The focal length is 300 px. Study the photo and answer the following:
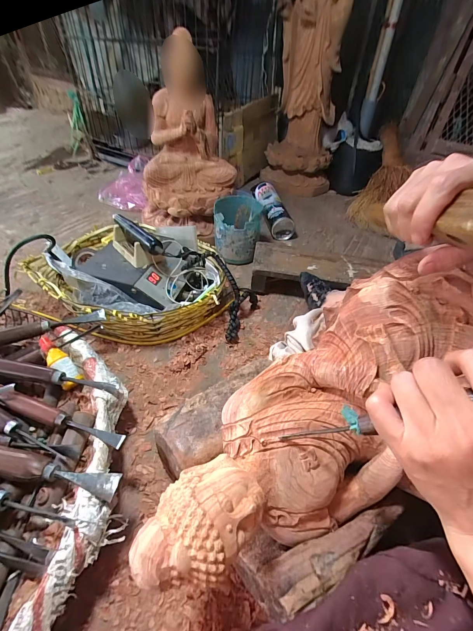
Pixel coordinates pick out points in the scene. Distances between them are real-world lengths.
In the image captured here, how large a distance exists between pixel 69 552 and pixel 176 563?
5.32 inches

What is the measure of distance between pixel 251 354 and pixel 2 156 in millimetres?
1160

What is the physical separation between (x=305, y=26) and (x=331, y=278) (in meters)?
0.693

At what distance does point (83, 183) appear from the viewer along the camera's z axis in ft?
3.029

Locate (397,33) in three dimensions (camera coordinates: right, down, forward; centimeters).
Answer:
(60.7, -106.1, 112.5)

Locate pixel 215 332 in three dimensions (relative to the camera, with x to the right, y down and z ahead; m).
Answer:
(-0.038, 0.030, 0.538)

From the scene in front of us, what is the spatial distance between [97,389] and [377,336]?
0.310 meters

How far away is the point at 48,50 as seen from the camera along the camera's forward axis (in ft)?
4.092

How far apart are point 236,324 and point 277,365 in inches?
9.52

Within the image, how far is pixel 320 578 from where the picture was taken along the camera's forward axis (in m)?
0.226

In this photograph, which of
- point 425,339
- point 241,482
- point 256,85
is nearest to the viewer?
point 241,482

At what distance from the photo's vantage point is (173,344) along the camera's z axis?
50.8 cm

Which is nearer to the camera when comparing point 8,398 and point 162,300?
point 8,398

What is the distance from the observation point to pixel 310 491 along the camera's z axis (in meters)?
0.241

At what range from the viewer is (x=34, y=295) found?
0.549 meters

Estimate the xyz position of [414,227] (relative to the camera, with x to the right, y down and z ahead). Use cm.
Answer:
(12.8, -6.3, 21.4)

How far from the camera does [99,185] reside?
3.022ft

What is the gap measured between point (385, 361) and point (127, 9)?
46.66 inches

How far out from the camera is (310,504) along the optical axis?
0.790ft

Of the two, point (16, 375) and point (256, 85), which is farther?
point (256, 85)

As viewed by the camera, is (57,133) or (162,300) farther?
(57,133)

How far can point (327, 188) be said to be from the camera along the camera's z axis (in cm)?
104.9

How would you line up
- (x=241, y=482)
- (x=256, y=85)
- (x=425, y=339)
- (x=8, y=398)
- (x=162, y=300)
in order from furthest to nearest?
(x=256, y=85), (x=162, y=300), (x=8, y=398), (x=425, y=339), (x=241, y=482)
